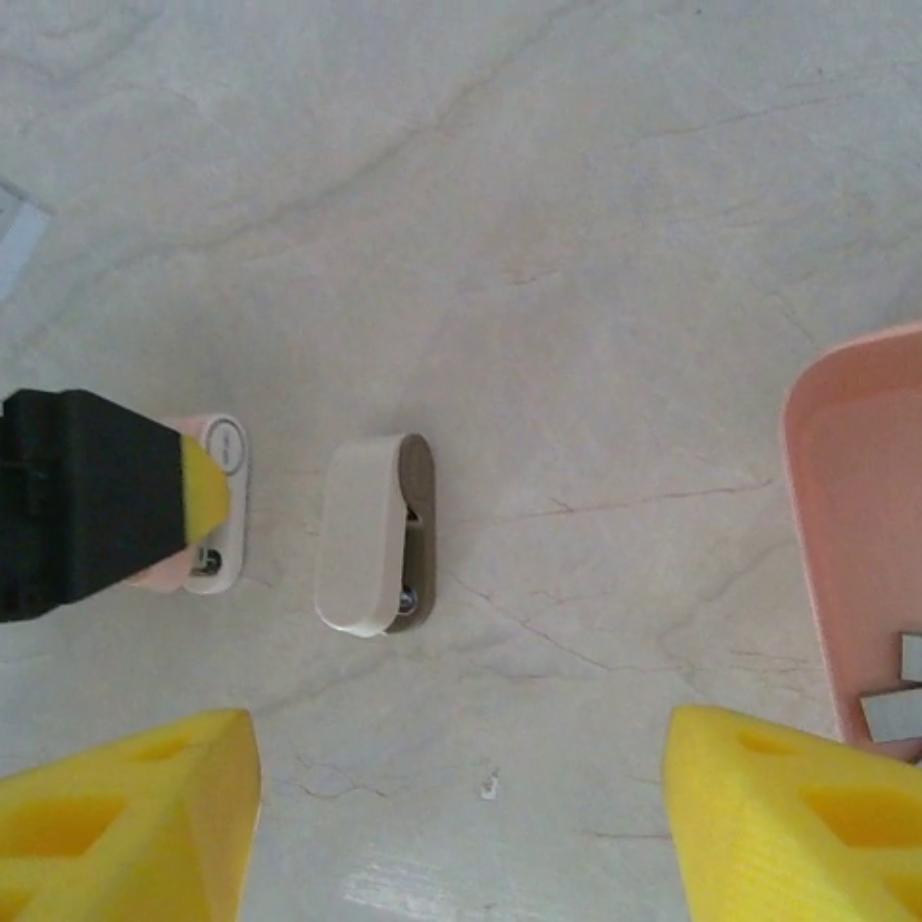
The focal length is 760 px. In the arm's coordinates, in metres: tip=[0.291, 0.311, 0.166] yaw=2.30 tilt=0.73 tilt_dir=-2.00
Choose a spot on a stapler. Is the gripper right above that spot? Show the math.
Stapler: pixel (371, 536)
Where the gripper would land: (622, 664)
Error right in the image ≈ -0.072 m
Error up in the image ≈ 0.041 m
Image right, in the arm's axes = (cos(yaw), sin(yaw)) = (cos(2.30), sin(2.30)) = (-0.666, 0.746)
Image up, in the arm's axes = (-sin(yaw), cos(yaw)) = (-0.746, -0.666)
Move = error right · image right + error up · image up = -0.072 · (-0.666, 0.746) + 0.041 · (-0.746, -0.666) = (0.017, -0.081) m
Goal = tip + move = (0.291, 0.311) + (0.017, -0.081) = (0.308, 0.230) m
Distance to move = √(0.017² + (-0.081)²) = 0.083 m
Lined up (within 0.02 m)? 0.083 ≥ 0.02, so no
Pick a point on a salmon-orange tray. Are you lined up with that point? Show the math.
Salmon-orange tray: pixel (915, 500)
Where the gripper would land: (622, 664)
Error right in the image ≈ 0.083 m
Error up in the image ≈ 0.045 m
Image right, in the arm's axes = (cos(yaw), sin(yaw)) = (cos(2.30), sin(2.30)) = (-0.666, 0.746)
Image up, in the arm's axes = (-sin(yaw), cos(yaw)) = (-0.746, -0.666)
Move = error right · image right + error up · image up = 0.083 · (-0.666, 0.746) + 0.045 · (-0.746, -0.666) = (-0.089, 0.032) m
Goal = tip + move = (0.291, 0.311) + (-0.089, 0.032) = (0.202, 0.343) m
Distance to move = √((-0.089)² + 0.032²) = 0.095 m
Lined up (within 0.02 m)? 0.095 ≥ 0.02, so no
